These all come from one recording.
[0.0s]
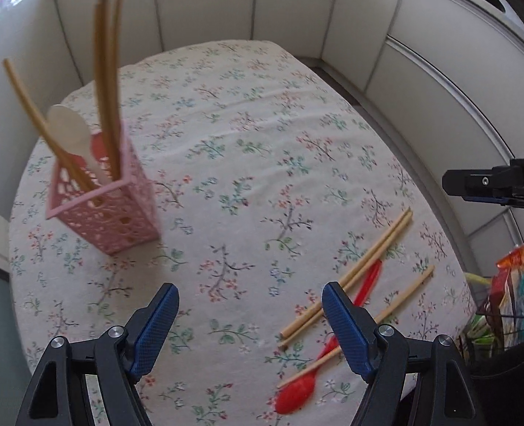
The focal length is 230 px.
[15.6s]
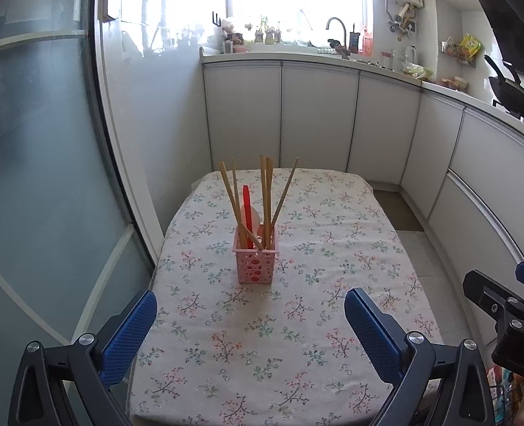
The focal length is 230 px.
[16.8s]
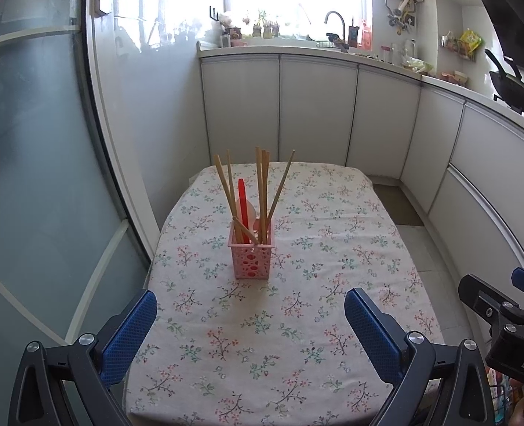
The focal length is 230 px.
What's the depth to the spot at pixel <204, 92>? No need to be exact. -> 106cm
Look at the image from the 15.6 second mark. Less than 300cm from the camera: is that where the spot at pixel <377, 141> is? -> yes
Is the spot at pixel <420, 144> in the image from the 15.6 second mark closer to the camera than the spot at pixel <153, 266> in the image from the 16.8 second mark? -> no
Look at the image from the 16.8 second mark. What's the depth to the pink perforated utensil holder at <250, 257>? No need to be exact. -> 40cm
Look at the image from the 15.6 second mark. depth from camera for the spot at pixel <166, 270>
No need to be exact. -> 45cm
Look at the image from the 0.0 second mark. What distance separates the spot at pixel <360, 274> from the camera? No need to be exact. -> 22cm
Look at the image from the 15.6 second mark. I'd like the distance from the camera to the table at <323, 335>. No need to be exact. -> 35cm
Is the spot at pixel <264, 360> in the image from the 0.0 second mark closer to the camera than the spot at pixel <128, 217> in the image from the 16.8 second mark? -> yes
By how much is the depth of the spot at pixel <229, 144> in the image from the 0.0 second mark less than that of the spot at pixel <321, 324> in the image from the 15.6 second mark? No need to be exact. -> 8cm
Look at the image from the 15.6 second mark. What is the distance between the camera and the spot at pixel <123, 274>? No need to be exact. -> 35cm
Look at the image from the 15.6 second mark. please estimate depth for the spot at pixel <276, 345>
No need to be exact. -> 34cm
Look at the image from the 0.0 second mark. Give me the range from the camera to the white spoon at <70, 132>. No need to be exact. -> 13cm
